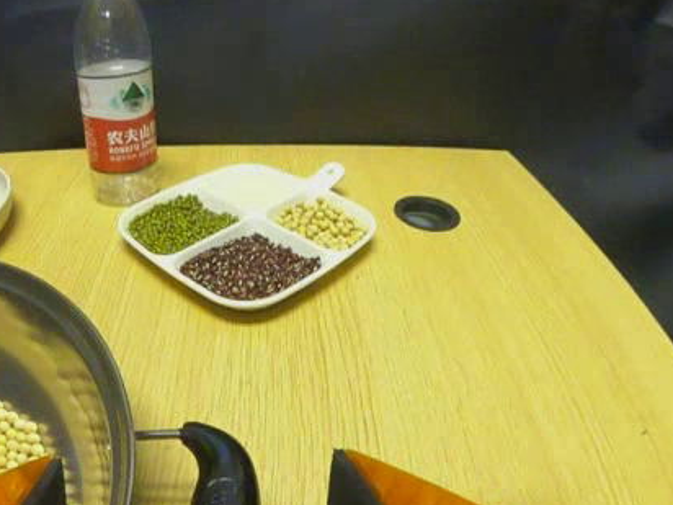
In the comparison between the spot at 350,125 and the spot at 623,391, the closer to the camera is the spot at 623,391.
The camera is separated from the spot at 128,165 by 39.9 centimeters.
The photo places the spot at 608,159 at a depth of 57.2 centimeters.
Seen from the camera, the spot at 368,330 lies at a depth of 31.5 centimeters.
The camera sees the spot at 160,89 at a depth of 49.7 centimeters.
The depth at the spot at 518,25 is 48.8 centimeters.
